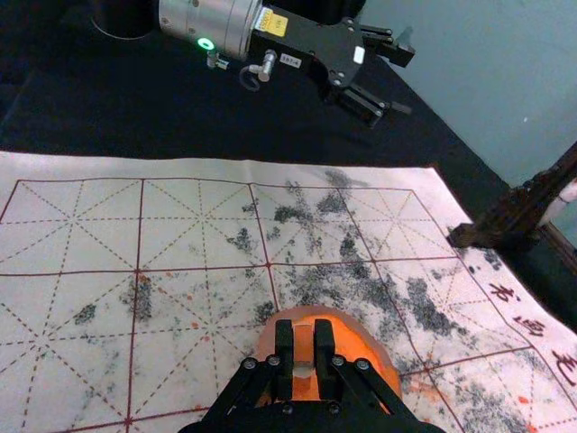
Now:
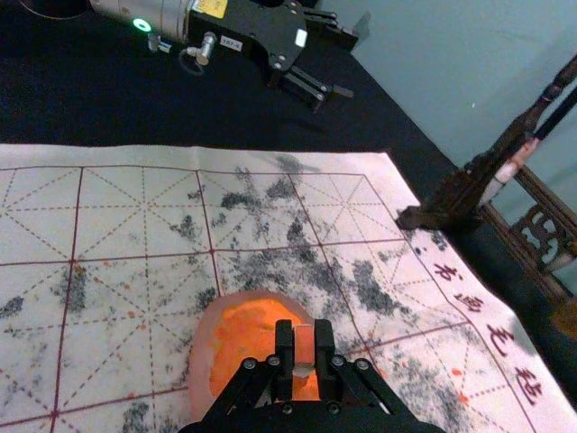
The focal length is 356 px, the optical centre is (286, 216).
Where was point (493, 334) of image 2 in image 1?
[559, 361]
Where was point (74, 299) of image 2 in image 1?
[141, 308]
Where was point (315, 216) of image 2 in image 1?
[367, 232]
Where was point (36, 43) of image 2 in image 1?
[97, 61]
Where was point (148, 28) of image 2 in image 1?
[211, 46]
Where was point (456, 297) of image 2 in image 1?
[515, 319]
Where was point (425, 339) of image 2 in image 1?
[487, 363]
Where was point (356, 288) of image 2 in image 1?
[411, 306]
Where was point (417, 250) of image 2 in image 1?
[471, 269]
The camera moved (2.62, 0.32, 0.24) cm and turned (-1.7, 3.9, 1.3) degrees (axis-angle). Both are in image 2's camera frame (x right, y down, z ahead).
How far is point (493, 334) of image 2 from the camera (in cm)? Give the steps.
In image 1: (559, 361)
Lens distortion: small
Corrected for the turn = (559, 361) rotated by (1.7, -3.9, -1.3) degrees = (523, 337)
Parallax in x = 523 - 493 = 30 px
Pixels from centre = 523 - 286 = 237 px
Depth = (focal length × move right - pixels from centre × move ahead) / parallax = (356 × 2.62 - 237 × 0.24) / 30 = (932.72 - 56.88) / 30 = 875.84 / 30 = 29.2 cm
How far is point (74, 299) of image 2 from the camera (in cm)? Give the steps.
In image 1: (141, 308)
Lens distortion: small
Corrected for the turn = (141, 308) rotated by (1.7, -3.9, -1.3) degrees = (115, 303)
Parallax in x = 115 - 74 = 41 px
Pixels from centre = 115 - 286 = -171 px
Depth = (focal length × move right - pixels from centre × move ahead) / parallax = (356 × 2.62 - (-171) × 0.24) / 41 = (932.72 - (-41.04)) / 41 = 973.76 / 41 = 23.8 cm
